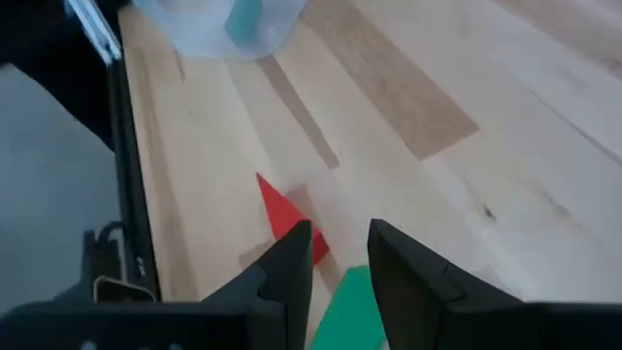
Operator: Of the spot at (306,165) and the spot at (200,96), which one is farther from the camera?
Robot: the spot at (200,96)
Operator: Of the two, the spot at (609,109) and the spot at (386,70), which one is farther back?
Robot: the spot at (386,70)
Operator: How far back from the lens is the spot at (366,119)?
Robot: 24.8 centimetres
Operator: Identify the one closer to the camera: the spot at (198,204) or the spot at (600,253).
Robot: the spot at (600,253)
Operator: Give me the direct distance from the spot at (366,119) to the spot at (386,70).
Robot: 5.2 centimetres
